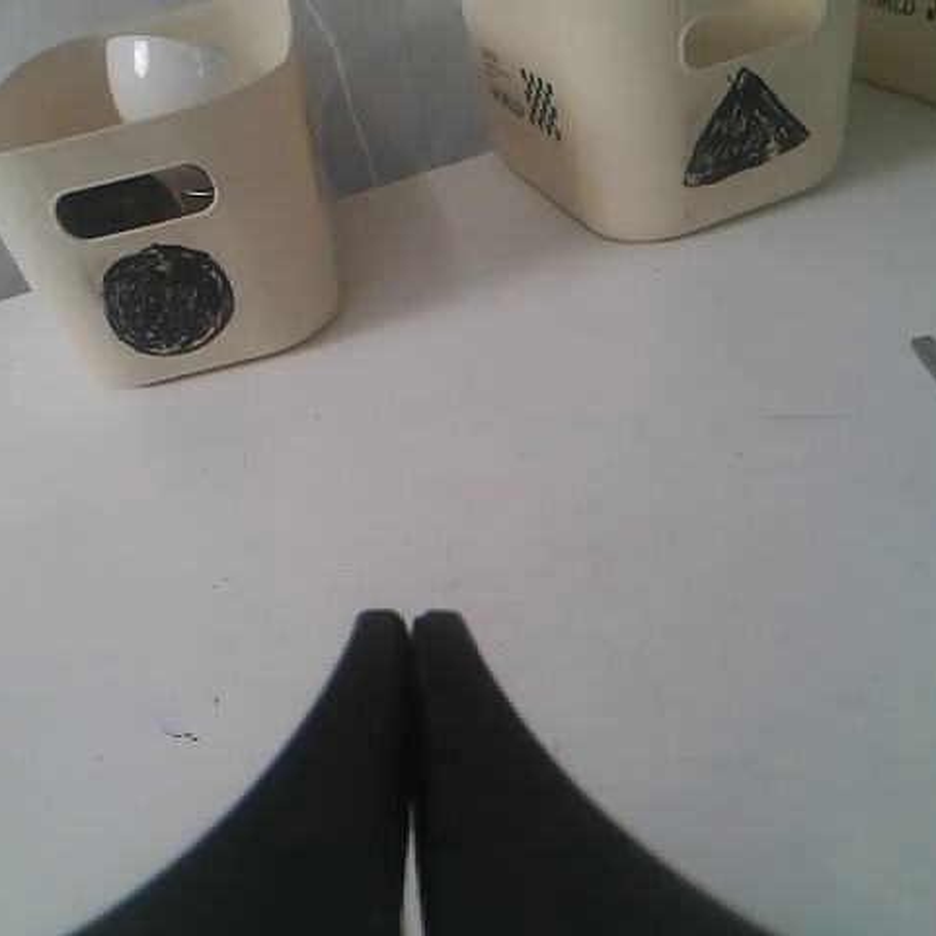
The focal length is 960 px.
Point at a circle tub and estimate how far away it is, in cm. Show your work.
Pixel: (147, 215)
Edge pixels: (4, 242), (315, 158)
Size in pixels = sqrt((315 - 4)^2 + (242 - 158)^2) = 322 px
True size ≈ 15.8 cm
Depth = focal length * true size / size in pixels = 960 * 15.8 / 322 = 47.1 cm
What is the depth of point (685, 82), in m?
0.467
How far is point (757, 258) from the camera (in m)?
0.499
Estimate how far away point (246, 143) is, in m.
0.449
